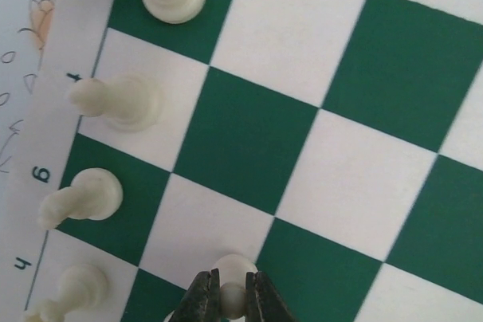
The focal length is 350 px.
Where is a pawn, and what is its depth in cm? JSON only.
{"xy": [88, 200], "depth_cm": 10.6}
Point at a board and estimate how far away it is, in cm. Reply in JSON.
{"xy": [347, 156], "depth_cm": 10.6}
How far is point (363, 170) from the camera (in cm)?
10.6
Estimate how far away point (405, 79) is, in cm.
10.0
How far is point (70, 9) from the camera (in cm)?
11.5
